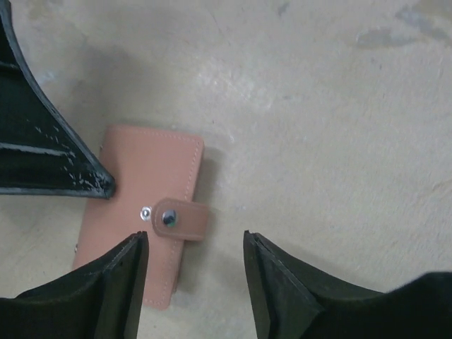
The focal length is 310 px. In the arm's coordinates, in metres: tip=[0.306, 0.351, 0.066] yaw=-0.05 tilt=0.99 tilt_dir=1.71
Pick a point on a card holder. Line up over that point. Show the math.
Card holder: at (150, 157)
Going straight down, the gripper lands at: (219, 247)
Error right in the picture ~ -0.036 m
Error up in the picture ~ 0.054 m
Picture right, in the arm's axes = (cos(yaw), sin(yaw)) = (cos(-0.05), sin(-0.05)) = (0.999, -0.050)
Picture up, in the arm's axes = (-sin(yaw), cos(yaw)) = (0.050, 0.999)
Move = error right * picture right + error up * picture up = -0.036 * (0.999, -0.050) + 0.054 * (0.050, 0.999) = (-0.033, 0.056) m
Goal = tip + move = (0.306, 0.351) + (-0.033, 0.056) = (0.273, 0.407) m
Distance to move = sqrt((-0.033)**2 + 0.056**2) = 0.065 m
Lined up to begin with (within 0.02 m)? 0.065 >= 0.02, so no
